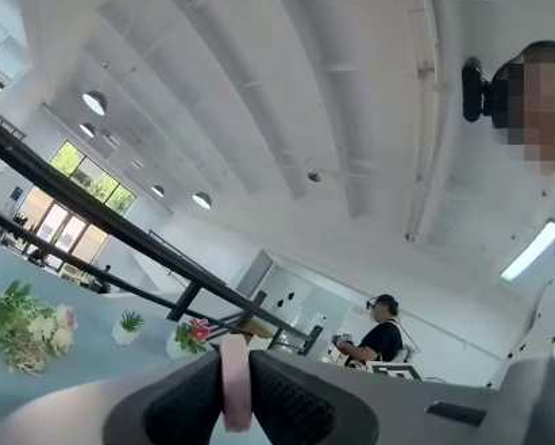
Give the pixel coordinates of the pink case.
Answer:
[236,380]

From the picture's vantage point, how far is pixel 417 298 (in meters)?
3.09

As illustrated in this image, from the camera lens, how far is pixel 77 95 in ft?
11.63

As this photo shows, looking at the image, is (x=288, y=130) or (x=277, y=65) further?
(x=288, y=130)

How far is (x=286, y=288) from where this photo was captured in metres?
5.54

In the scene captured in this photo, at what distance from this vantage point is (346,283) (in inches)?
146.36

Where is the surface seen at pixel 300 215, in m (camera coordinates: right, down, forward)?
(0.550, -0.165, 4.979)

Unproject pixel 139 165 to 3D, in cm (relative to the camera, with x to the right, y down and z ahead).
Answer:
(-409.8, -188.5, 530.3)

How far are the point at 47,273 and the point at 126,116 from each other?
19.622 ft

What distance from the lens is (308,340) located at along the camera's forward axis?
2906mm

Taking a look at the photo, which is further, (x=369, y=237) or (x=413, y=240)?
(x=369, y=237)

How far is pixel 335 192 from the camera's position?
428.7cm

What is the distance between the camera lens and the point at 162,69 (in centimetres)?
307.5

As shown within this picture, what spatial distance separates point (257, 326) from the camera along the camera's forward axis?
167.60 inches

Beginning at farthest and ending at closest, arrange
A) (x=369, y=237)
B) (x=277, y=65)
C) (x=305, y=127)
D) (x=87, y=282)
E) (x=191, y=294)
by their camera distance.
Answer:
(x=87, y=282) > (x=369, y=237) > (x=305, y=127) > (x=277, y=65) > (x=191, y=294)

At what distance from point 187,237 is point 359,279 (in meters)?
4.98

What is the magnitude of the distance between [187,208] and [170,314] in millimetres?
6377

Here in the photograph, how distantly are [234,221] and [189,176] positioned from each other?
7.072ft
